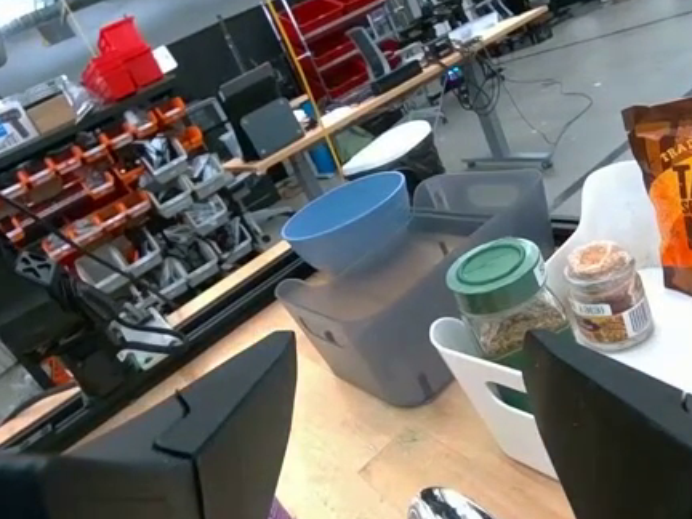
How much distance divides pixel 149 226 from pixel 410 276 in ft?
6.08

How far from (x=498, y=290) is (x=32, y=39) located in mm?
4972

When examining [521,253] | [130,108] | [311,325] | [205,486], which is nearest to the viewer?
[205,486]

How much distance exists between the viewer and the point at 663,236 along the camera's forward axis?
0.31 m

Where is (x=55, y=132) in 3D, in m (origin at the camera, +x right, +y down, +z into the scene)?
(-1.062, -0.465, 1.904)

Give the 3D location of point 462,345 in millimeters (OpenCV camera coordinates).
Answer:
(61, 45, 270)

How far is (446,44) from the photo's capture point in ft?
8.58

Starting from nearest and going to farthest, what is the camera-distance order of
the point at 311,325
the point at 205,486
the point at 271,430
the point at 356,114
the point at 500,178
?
the point at 205,486
the point at 271,430
the point at 311,325
the point at 500,178
the point at 356,114

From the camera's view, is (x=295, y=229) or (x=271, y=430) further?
(x=295, y=229)

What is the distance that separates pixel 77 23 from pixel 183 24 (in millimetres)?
830

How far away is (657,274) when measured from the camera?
341 millimetres

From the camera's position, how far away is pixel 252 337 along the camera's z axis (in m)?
0.55

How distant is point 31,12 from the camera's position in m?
4.04

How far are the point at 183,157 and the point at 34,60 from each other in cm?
300.8

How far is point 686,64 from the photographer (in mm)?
3153

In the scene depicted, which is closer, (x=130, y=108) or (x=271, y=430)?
(x=271, y=430)

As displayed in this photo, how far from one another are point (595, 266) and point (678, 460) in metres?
0.25

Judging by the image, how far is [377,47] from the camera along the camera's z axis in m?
4.55

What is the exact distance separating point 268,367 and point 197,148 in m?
2.20

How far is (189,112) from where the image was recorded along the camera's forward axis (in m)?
2.17

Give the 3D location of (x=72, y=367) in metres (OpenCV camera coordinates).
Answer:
(-0.274, 0.109, 0.522)

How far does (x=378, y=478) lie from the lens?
303mm

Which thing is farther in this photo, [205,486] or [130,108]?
[130,108]
